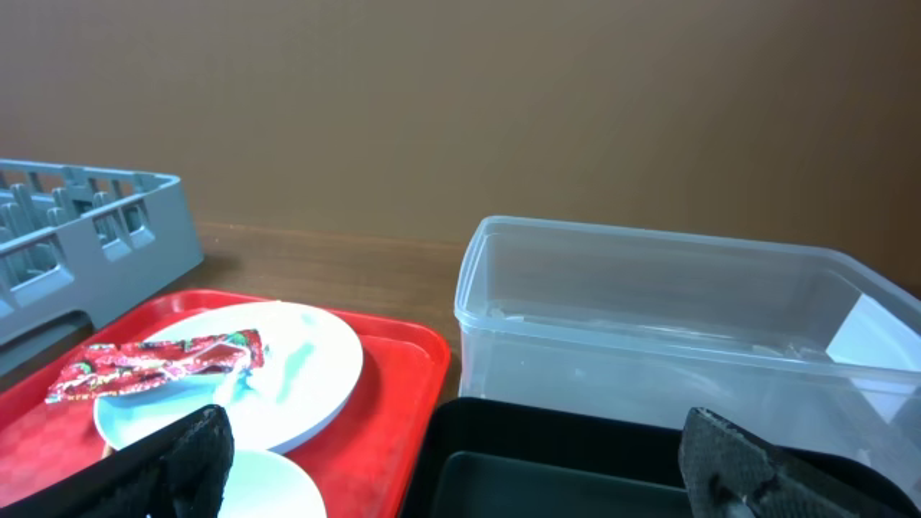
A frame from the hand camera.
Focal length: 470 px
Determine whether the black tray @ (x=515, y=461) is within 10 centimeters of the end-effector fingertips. no
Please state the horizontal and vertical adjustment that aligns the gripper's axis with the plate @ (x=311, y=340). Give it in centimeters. left by 12.9 centimeters, then down by 16.5 centimeters
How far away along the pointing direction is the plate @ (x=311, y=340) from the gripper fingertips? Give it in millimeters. approximately 271 millimeters
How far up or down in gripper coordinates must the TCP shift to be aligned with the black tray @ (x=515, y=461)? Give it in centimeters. down by 18.2 centimeters
